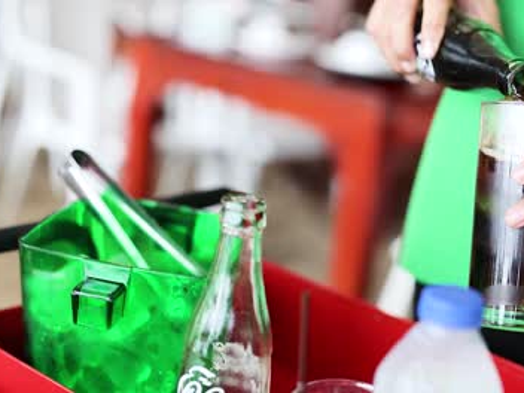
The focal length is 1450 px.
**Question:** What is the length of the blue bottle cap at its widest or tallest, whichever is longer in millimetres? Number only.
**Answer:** 32

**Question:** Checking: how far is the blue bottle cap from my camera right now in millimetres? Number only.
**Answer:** 736

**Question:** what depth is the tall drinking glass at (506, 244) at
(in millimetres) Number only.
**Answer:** 859

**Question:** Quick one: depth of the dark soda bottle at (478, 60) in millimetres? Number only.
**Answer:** 956

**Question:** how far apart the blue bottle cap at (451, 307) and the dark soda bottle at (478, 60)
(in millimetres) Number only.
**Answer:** 267

